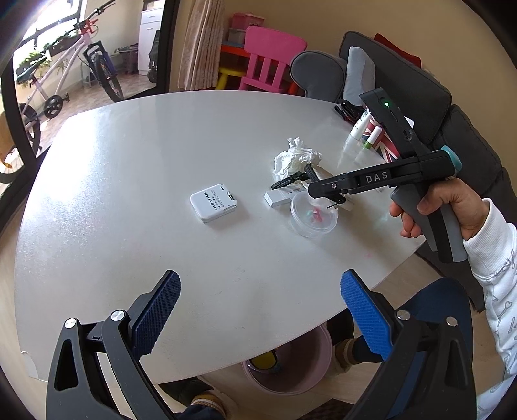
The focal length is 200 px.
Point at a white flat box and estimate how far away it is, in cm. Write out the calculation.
Location: (214, 207)
Opposite edges: (194, 210), (231, 194)
Size in the image = sqrt((231 - 194)**2 + (210 - 194)**2) = 40 px
True size ~ 4.8 cm
Distance = focal length * true size / size in the image = 200 * 4.8 / 40 = 24.0 cm
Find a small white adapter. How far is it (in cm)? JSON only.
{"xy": [280, 197], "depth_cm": 25.0}
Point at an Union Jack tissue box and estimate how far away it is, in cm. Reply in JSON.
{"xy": [381, 144], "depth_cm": 43.2}
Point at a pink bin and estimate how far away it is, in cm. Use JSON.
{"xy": [288, 365], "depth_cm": 47.2}
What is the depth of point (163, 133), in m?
0.288
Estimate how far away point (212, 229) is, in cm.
21.2
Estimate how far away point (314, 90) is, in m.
0.669
